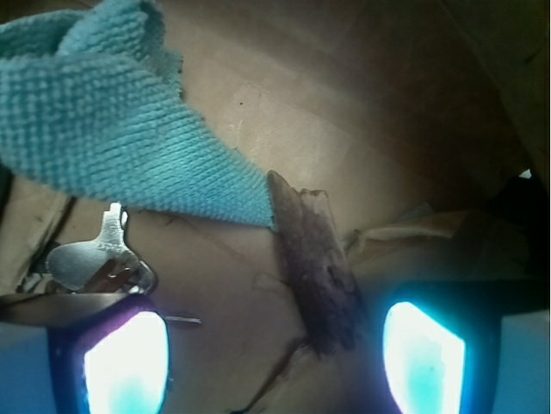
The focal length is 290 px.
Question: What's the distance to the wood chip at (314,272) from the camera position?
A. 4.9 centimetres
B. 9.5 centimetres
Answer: B

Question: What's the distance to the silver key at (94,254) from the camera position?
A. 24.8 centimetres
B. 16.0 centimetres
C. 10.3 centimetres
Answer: C

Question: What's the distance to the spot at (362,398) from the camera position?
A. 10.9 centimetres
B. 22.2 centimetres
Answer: A

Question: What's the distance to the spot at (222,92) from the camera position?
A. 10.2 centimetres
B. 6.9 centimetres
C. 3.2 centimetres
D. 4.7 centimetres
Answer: A

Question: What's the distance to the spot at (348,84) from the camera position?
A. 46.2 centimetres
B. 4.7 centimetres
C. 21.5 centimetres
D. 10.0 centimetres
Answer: D

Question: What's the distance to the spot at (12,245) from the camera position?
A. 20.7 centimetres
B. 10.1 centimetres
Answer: B

